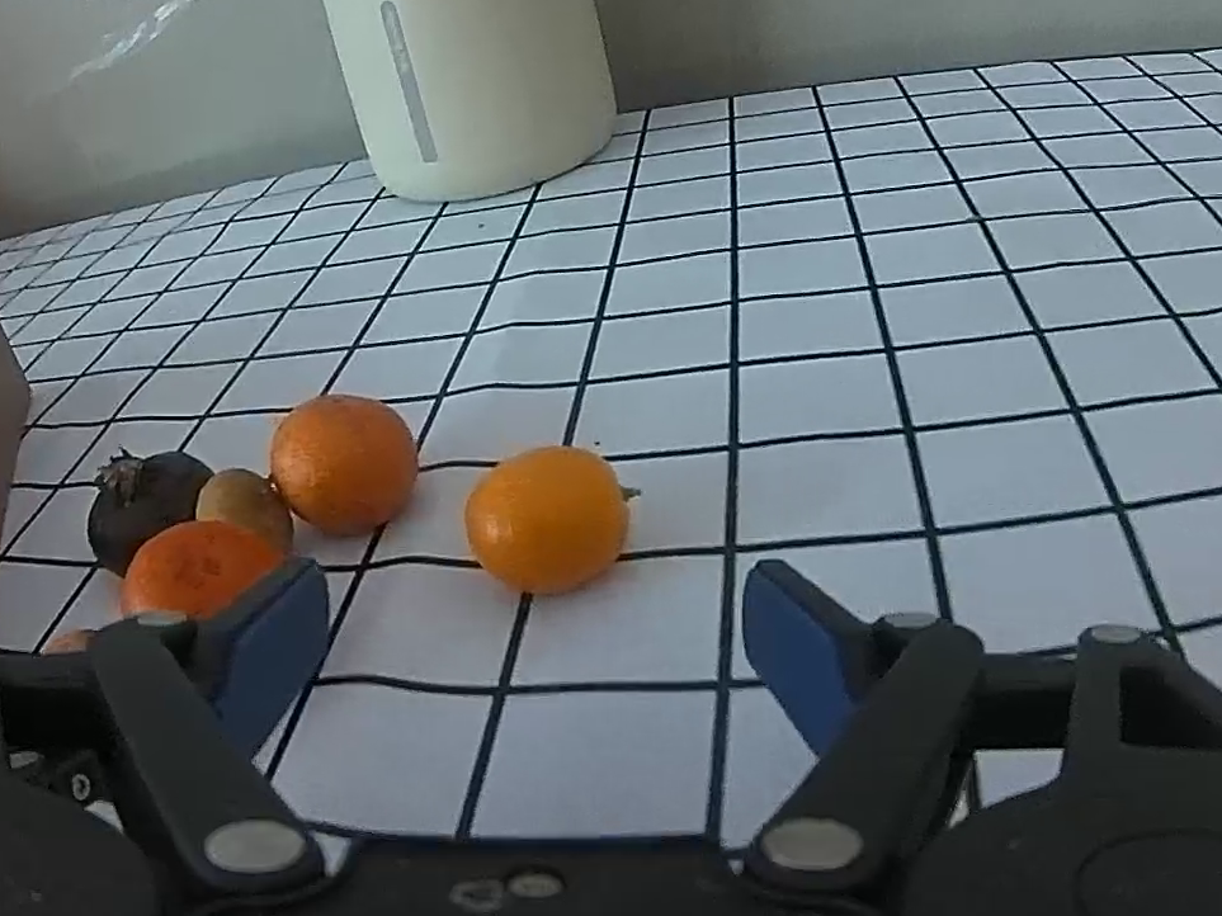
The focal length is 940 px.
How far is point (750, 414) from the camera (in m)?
0.258
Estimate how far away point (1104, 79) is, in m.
0.423
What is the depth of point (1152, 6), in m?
0.451
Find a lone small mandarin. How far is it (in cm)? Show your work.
Position in the image: (548, 516)
Endpoints: (463, 520), (630, 520)
Span in the image = 630 - 463 = 167 px
Physical span ~ 3.7 cm
Depth = focal length * physical span / span in the image = 940 * 3.7 / 167 = 20.8 cm
